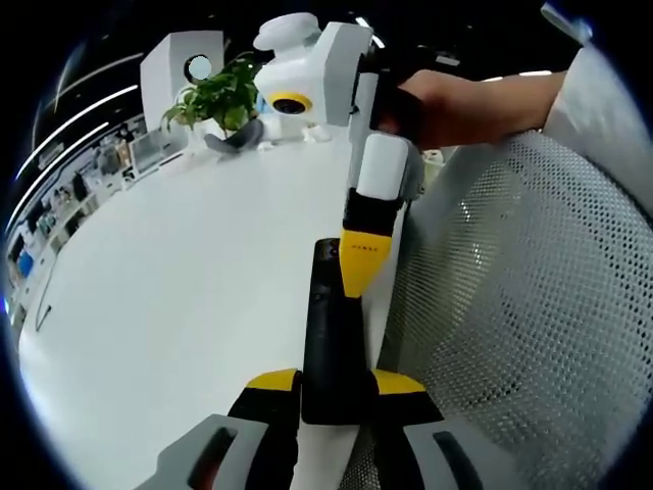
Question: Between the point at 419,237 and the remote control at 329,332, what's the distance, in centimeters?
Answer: ~13.0 centimeters

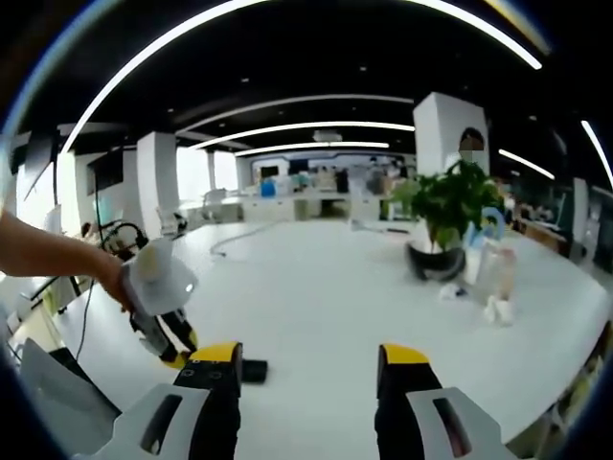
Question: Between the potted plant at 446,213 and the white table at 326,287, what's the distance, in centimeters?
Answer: ~36.6 centimeters

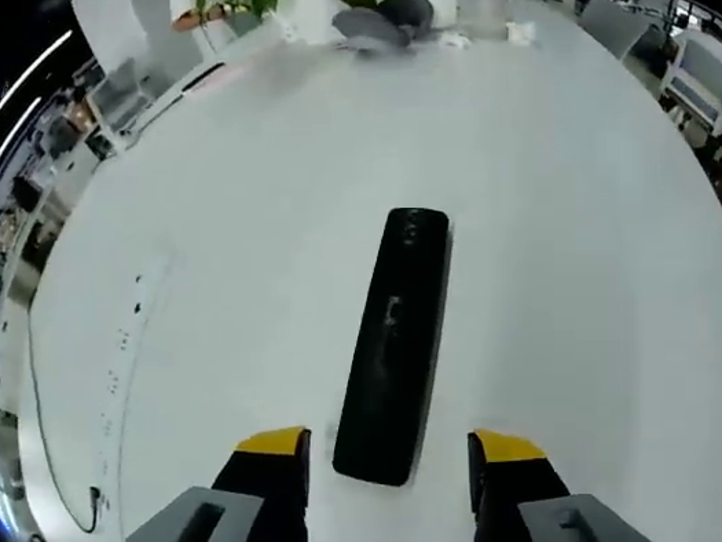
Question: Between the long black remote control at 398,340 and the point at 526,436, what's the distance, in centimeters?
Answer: ~8.5 centimeters

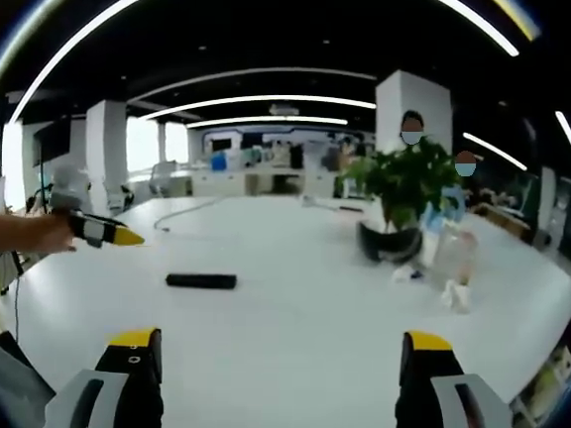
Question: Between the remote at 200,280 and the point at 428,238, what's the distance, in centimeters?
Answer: ~50.9 centimeters

